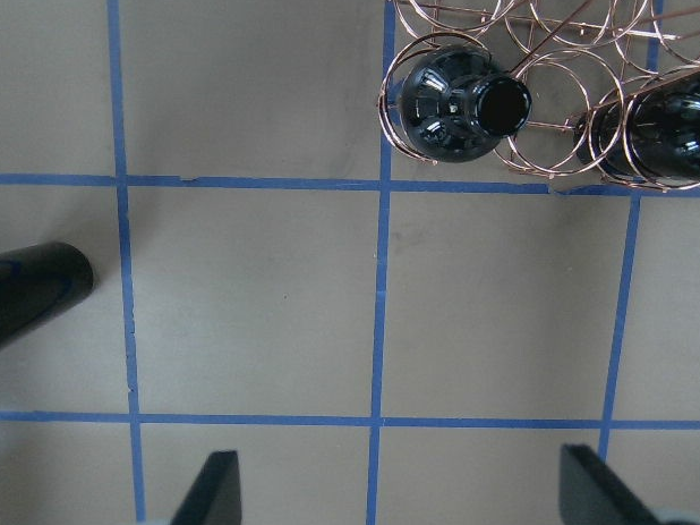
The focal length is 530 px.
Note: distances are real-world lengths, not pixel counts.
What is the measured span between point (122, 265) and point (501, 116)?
40.1 cm

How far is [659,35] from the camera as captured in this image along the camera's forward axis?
18.25 inches

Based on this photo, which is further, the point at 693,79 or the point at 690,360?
the point at 690,360

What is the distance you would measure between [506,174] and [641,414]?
0.288 m

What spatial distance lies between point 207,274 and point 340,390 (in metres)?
0.174

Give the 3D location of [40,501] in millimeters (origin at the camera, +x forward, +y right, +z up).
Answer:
(555, -327, -252)

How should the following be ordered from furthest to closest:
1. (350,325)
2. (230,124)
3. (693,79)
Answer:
1. (350,325)
2. (230,124)
3. (693,79)

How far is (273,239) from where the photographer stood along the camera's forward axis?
0.502 metres

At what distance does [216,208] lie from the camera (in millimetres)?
497

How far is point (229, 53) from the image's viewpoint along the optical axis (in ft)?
1.543

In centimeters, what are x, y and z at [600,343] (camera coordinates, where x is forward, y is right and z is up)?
(52.1, 25.0, -8.0)

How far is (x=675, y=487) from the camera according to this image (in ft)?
1.810

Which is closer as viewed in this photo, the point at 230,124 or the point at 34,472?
the point at 230,124

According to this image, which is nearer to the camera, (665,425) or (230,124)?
(230,124)

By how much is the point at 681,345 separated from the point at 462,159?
355 millimetres

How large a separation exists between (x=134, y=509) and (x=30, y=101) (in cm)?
41.9

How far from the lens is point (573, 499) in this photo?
0.441 feet

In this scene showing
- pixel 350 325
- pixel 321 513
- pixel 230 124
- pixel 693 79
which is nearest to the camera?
pixel 693 79

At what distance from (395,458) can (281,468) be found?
11.9cm

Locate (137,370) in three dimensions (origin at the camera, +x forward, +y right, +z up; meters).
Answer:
(0.527, -0.212, -0.107)

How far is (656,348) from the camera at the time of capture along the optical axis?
0.522m

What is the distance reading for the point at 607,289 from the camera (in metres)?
0.511

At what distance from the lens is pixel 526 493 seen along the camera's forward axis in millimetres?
553
